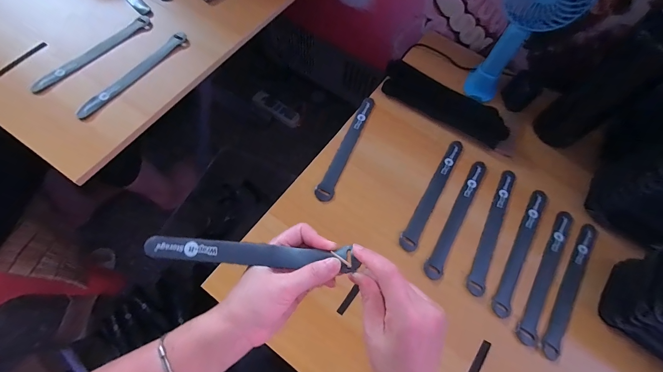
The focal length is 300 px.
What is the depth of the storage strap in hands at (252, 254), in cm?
27.8
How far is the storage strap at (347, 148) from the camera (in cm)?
45.3
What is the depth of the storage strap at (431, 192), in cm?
43.2
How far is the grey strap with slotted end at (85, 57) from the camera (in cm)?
45.3
